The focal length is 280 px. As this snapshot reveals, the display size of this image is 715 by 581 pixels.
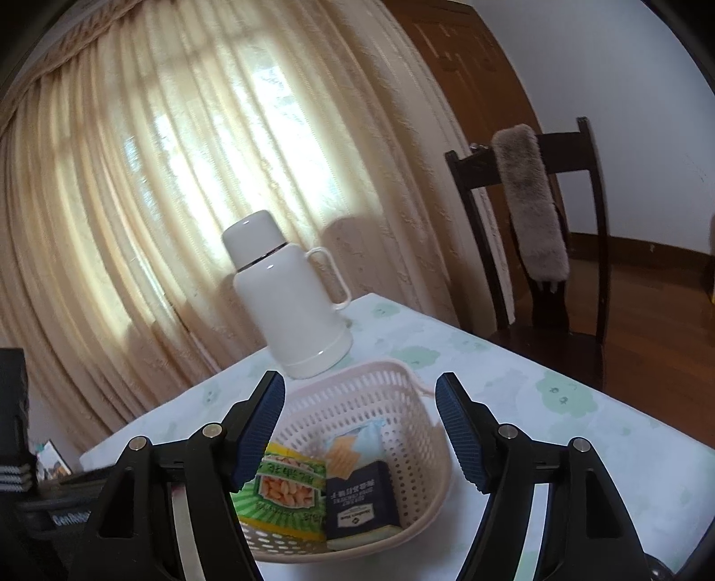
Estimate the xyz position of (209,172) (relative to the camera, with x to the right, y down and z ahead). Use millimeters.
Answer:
(-496, -431, 745)

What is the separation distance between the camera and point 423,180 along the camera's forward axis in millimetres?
1034

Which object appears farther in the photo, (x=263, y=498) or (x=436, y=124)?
(x=436, y=124)

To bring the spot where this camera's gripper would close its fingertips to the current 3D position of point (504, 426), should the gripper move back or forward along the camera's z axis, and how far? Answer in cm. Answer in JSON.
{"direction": "back", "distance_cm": 5.7}

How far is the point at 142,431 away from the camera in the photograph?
0.403 m

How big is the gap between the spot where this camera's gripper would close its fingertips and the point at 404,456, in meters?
0.124

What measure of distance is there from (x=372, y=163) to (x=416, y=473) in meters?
0.990

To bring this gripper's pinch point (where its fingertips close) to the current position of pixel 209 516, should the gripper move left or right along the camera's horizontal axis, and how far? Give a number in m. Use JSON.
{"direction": "left", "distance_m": 0.035}

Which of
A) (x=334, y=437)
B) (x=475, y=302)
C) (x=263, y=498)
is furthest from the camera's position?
(x=475, y=302)

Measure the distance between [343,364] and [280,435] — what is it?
174 mm

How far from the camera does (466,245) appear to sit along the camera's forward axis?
105.9 cm

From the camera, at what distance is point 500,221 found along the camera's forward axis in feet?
4.181

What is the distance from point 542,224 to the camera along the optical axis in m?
0.489

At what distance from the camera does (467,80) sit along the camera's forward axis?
1.101 m

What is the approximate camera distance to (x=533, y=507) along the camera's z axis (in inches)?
4.53

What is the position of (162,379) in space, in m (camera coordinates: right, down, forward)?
(-0.785, 0.308, 0.863)

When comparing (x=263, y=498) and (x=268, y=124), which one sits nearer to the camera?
(x=263, y=498)

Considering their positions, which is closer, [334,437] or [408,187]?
[334,437]

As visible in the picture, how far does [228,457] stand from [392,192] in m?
1.048

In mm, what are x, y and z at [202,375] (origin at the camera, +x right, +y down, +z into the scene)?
(-560, 262, 850)

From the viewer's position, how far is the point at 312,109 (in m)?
0.815

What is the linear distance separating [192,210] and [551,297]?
1133 mm

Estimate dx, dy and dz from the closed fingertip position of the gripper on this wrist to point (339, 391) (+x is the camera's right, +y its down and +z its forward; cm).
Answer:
(-1.8, 4.4, 11.0)

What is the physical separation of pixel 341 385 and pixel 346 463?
71 millimetres

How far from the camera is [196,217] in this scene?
791mm

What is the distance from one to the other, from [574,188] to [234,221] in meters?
2.155

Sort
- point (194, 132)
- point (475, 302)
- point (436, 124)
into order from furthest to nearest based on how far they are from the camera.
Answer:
point (475, 302) → point (436, 124) → point (194, 132)
